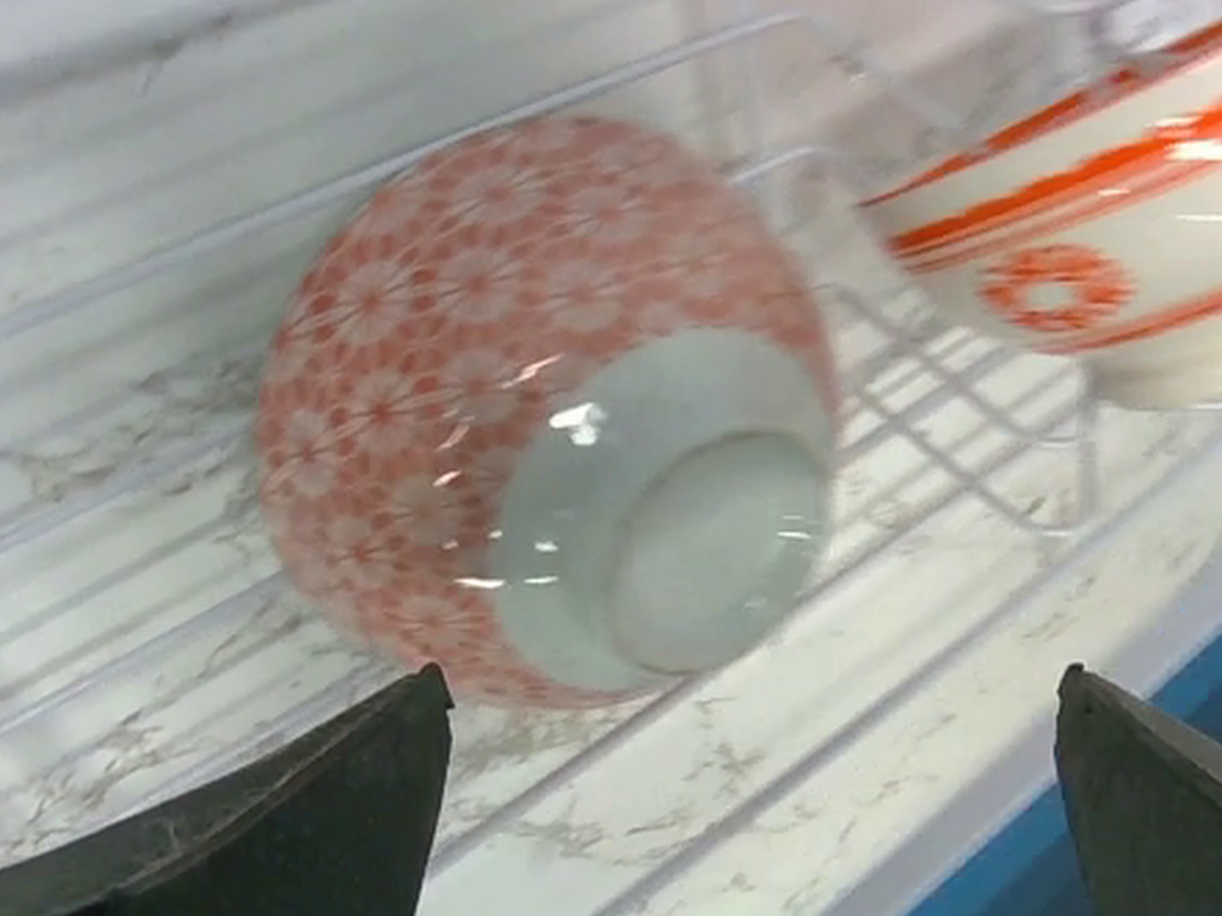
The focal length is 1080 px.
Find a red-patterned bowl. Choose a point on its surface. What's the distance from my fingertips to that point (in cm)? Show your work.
Where the fingertips would meet: pixel (747, 699), depth: about 14.9 cm
Red-patterned bowl: pixel (550, 409), depth: about 16.2 cm
Ahead = object depth - fingertip depth = 16.2 - 14.9 = 1.3 cm
Right of the fingertips: about -3.0 cm
Down from the fingertips: about -4.2 cm
Distance = sqrt(ahead^2 + right^2 + down^2) = sqrt(1.3^2 + (-3.0)^2 + (-4.2)^2) = 5.3 cm
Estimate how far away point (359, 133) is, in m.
0.189
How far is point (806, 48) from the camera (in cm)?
24.1
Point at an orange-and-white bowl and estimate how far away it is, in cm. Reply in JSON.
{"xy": [1157, 230], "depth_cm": 16.5}
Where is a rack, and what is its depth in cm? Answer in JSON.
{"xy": [983, 448], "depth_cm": 35.7}
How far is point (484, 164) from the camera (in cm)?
17.5
